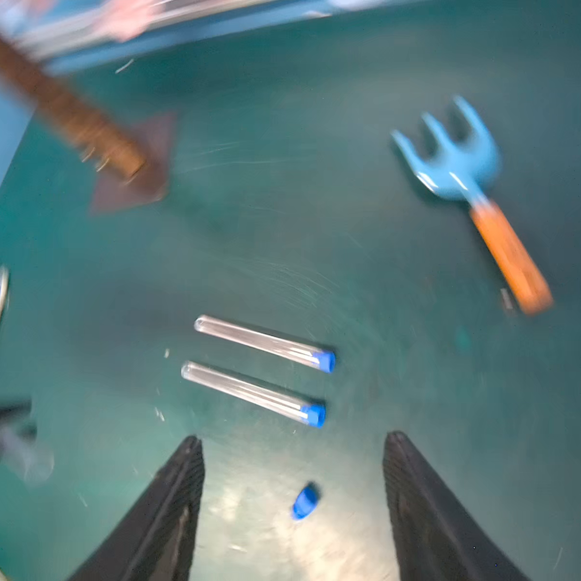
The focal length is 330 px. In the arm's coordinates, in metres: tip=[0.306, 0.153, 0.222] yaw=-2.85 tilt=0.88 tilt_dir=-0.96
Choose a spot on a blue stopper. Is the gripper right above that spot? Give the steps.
Blue stopper: pixel (306, 501)
Spot straight below the gripper: (372, 423)
Error right in the image ~ -0.058 m
Error up in the image ~ -0.057 m
Image right, in the arm's axes = (cos(yaw), sin(yaw)) = (cos(-2.85), sin(-2.85)) = (-0.958, -0.287)
Image up, in the arm's axes = (-sin(yaw), cos(yaw)) = (0.287, -0.958)
Move = error right * image right + error up * image up = -0.058 * (-0.958, -0.287) + (-0.057) * (0.287, -0.958) = (0.039, 0.071) m
New position = tip + move = (0.306, 0.153) + (0.039, 0.071) = (0.345, 0.224) m
Distance to move = sqrt(0.039**2 + 0.071**2) = 0.081 m
Lined up (within 0.02 m)? 0.081 >= 0.02, so no
